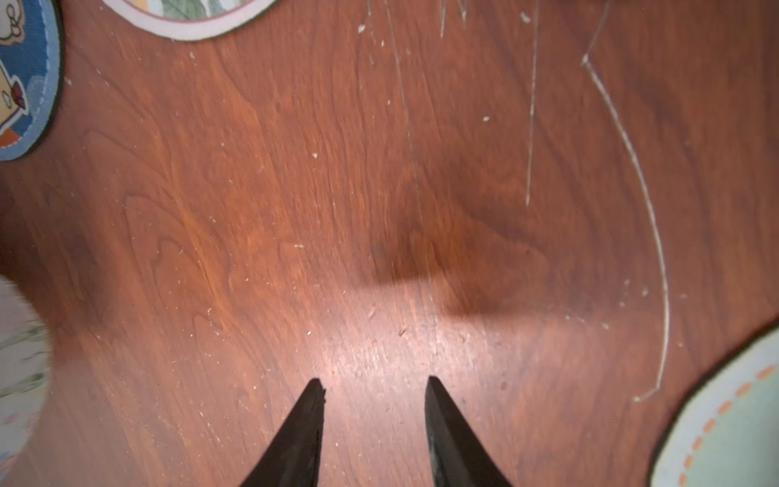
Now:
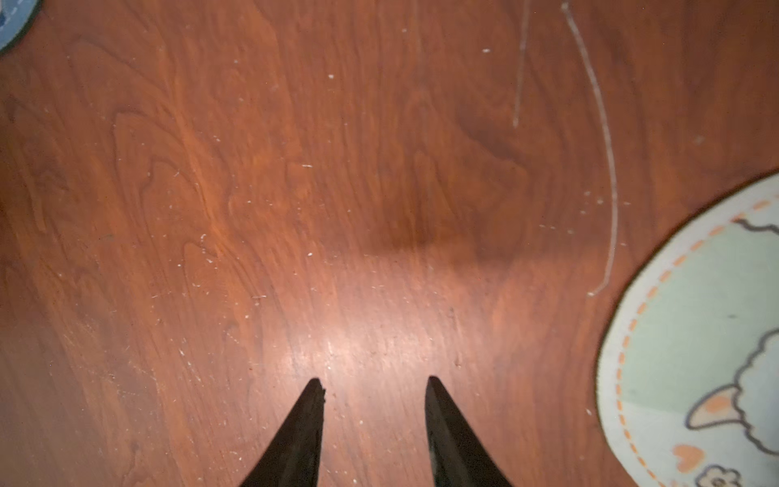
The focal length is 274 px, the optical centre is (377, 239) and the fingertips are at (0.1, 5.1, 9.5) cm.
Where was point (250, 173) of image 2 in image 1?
[246, 252]
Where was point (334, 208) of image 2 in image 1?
[329, 288]
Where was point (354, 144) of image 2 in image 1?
[344, 224]
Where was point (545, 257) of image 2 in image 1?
[573, 353]
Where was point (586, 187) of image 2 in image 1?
[625, 275]
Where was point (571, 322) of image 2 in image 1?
[612, 429]
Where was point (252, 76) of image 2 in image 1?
[238, 158]
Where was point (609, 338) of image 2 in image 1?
[665, 454]
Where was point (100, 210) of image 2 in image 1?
[122, 282]
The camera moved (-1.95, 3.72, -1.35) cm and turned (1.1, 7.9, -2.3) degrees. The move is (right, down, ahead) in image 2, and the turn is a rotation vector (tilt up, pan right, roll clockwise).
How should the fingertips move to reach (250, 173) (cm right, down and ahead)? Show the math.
Same point in image 1: (246, 252)
Lens distortion: small
Without the rotation = (246, 252) rotated by (-1.1, -7.9, 2.3) degrees = (195, 252)
Shift in y = 252 − 173 = 79 px
Pixels from centre = 252 − 239 = 13 px
Depth = (focal length × move down − pixels from centre × move ahead) ÷ shift = (274 × 3.72 − 13 × (-1.35)) ÷ 79 = (1019.28 − (-17.55)) ÷ 79 = 1036.83 ÷ 79 = 13.1 cm
Right of the camera ≈ -6.1 cm
Down from the camera ≈ -3.0 cm
Offset = (right, down, depth) − fingertips = (-6.1, -3.0, 13.1) − (0.1, 5.1, 9.5) = (-6.2, -8.1, 3.6) cm
If I closed now, would that point be between the fingertips? no
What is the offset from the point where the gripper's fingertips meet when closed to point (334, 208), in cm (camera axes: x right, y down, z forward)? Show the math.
Same point in image 1: (329, 288)
Lens distortion: small
Without the rotation = (329, 288) rotated by (-1.1, -7.9, 2.3) degrees = (286, 292)
Shift in y = 292 − 208 = 84 px
Pixels from centre = 292 − 239 = 53 px
Depth = (focal length × move down − pixels from centre × move ahead) ÷ shift = (274 × 3.72 − 53 × (-1.35)) ÷ 84 = (1019.28 − (-71.55)) ÷ 84 = 1090.83 ÷ 84 = 13.0 cm
Right of the camera = (x − centre x) × depth ÷ focal length = (334 − 377) × 13.0 ÷ 274 = -2.0 cm
Down from the camera = (y − centre y) × depth ÷ focal length = (208 − 239) × 13.0 ÷ 274 = -1.5 cm
Offset = (right, down, depth) − fingertips = (-2.0, -1.5, 13.0) − (0.1, 5.1, 9.5) = (-2.1, -6.6, 3.5) cm
If I closed now, would that point be between the fingertips? no
